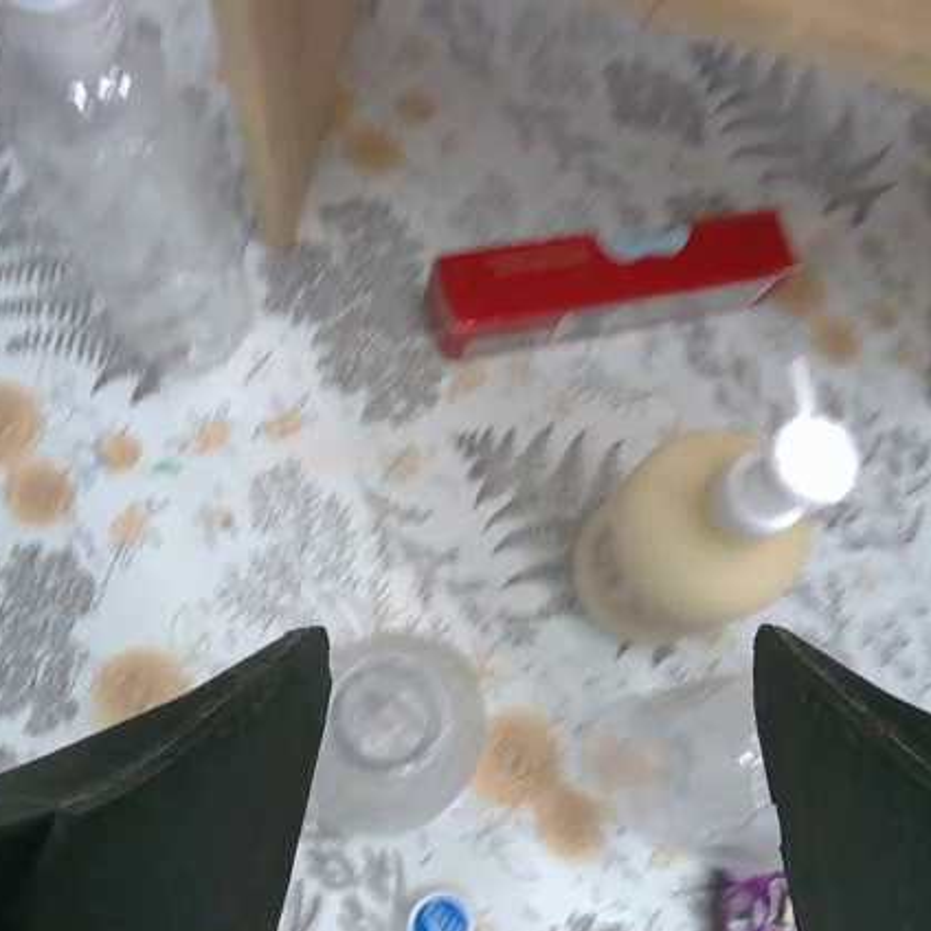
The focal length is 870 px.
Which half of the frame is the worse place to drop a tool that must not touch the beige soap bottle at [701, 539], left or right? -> right
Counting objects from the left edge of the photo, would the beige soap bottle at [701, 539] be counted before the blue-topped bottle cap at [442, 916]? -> no
